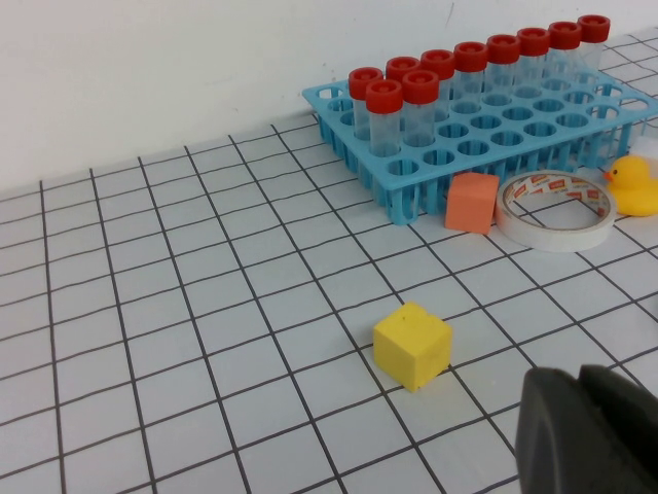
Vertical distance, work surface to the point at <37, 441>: 0 mm
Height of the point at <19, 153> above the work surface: 33 mm
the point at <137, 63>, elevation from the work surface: 95 mm
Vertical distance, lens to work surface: 308 mm
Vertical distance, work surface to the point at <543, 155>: 26 mm
